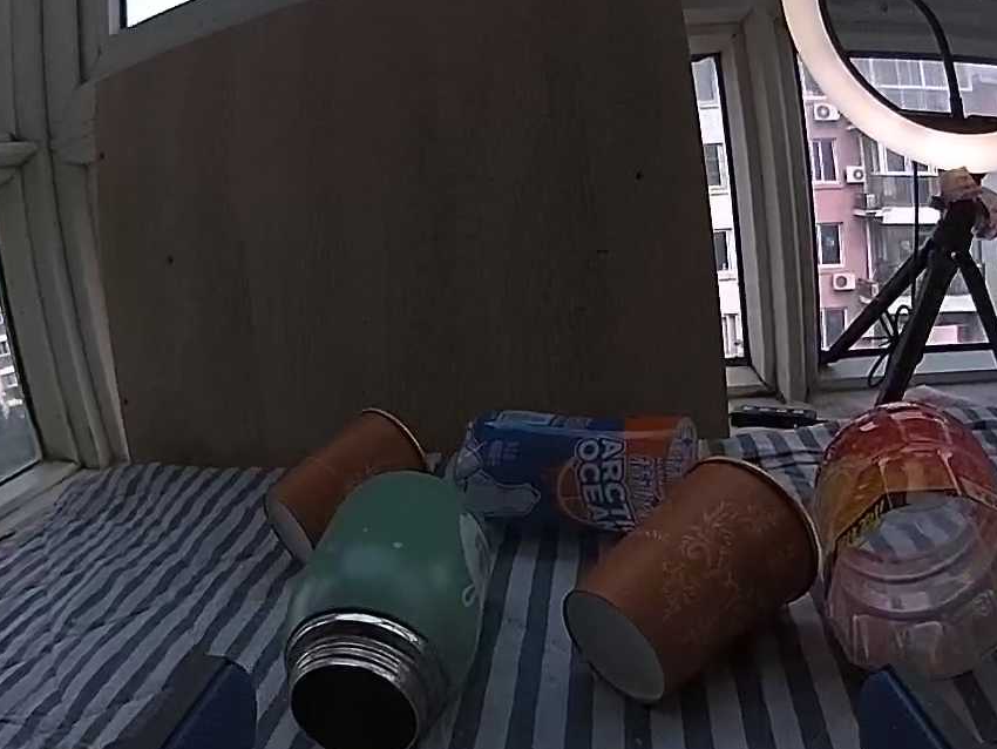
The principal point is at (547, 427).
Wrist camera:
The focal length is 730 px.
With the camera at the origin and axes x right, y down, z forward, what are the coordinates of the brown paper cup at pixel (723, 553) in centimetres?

(6.2, 3.7, 25.8)

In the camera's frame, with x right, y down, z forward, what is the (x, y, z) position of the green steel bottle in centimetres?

(-5.7, 4.8, 24.8)

